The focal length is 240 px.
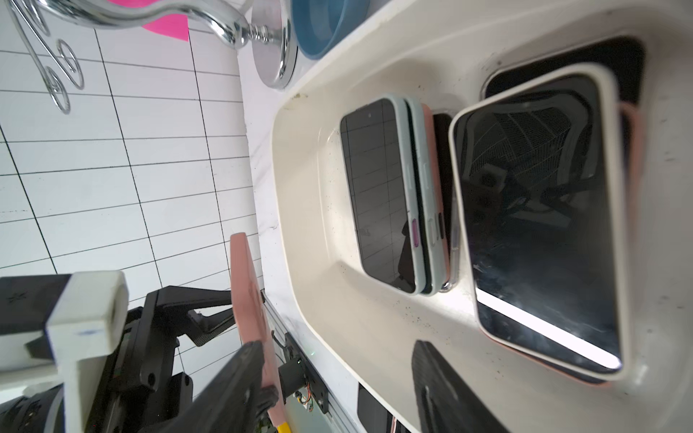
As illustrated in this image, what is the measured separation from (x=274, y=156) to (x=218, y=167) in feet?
1.404

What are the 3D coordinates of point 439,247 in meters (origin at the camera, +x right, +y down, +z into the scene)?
(0.084, 0.024, 0.201)

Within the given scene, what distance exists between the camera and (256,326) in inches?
5.09

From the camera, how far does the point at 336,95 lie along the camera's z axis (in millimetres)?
261

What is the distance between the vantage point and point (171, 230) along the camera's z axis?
64.1 centimetres

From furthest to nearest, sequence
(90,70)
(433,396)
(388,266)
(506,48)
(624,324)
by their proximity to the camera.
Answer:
(90,70) > (388,266) > (506,48) > (624,324) > (433,396)

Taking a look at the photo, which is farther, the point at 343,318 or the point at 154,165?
the point at 154,165

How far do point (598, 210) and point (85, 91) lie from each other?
2.587 feet

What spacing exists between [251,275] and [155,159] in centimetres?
62.0

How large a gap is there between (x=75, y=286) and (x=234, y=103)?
655mm

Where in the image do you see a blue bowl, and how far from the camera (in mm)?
[326,26], 300 mm

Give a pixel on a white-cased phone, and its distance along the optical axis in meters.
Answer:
(536, 224), 0.137 meters

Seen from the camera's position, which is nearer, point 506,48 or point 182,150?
point 506,48

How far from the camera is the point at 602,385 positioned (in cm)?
15.1

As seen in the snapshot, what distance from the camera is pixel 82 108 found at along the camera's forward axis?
501 millimetres

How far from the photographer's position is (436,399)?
0.264ft

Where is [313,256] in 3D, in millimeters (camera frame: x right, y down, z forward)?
(-37, 57, 374)

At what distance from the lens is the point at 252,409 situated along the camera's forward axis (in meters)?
0.086

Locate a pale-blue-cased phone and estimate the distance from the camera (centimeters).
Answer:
(379, 194), 21.2 centimeters

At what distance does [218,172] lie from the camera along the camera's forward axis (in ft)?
2.239
